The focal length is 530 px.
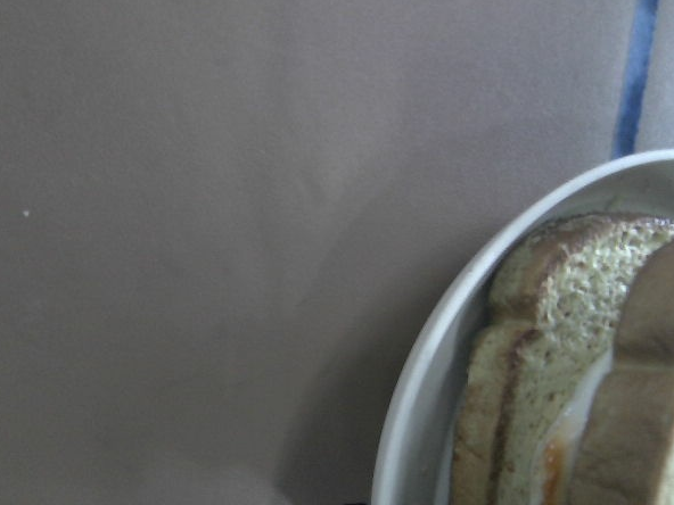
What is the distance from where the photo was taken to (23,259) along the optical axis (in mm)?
134

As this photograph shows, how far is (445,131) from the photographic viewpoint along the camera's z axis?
16.4 cm

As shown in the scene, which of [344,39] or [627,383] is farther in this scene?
[344,39]

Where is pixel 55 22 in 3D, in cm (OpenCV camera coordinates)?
(-6.9, -5.6, 12.9)

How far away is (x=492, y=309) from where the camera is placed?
15.3 cm

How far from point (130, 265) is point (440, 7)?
117 mm

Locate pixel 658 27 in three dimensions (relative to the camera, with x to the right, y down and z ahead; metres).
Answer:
(0.113, -0.079, 0.184)

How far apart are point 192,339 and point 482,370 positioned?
0.080 m

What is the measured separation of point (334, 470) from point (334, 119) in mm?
108

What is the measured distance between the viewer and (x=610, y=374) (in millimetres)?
124

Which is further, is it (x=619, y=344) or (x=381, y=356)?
(x=381, y=356)

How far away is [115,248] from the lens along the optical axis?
0.140m

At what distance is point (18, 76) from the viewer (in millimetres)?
128

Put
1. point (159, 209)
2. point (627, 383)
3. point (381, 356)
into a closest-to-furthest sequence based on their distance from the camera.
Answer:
point (627, 383), point (159, 209), point (381, 356)

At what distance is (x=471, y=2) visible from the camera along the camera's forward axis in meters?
0.162

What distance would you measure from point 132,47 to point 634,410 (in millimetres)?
147

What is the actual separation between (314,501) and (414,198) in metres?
0.100

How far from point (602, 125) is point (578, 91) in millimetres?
15

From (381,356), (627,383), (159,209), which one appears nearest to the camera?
(627,383)

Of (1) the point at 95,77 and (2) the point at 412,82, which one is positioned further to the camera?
(2) the point at 412,82

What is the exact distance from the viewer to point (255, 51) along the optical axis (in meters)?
0.144

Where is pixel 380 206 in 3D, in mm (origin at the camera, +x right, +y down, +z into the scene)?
(13, -14, 161)

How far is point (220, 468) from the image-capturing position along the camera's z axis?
0.156 metres
